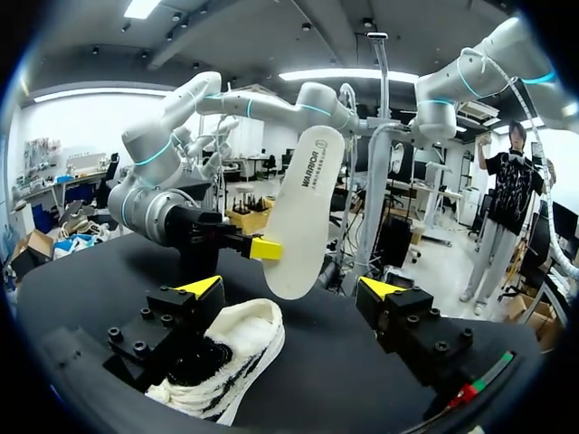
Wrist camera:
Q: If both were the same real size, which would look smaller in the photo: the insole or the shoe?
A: The insole.
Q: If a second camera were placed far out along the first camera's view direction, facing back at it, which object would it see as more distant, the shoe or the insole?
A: The shoe.
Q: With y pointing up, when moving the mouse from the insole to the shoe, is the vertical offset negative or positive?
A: Negative.
